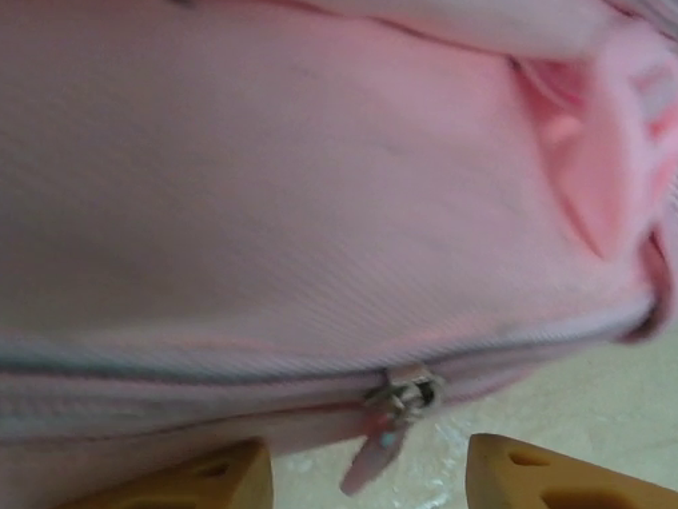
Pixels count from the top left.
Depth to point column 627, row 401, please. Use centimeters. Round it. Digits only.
20

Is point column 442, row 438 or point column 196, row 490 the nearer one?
point column 196, row 490

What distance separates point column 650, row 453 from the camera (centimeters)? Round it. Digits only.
19

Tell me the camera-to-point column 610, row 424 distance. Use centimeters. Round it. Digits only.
19

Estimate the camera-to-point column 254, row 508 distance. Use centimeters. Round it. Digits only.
8

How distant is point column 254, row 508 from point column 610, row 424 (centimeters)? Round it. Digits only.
16

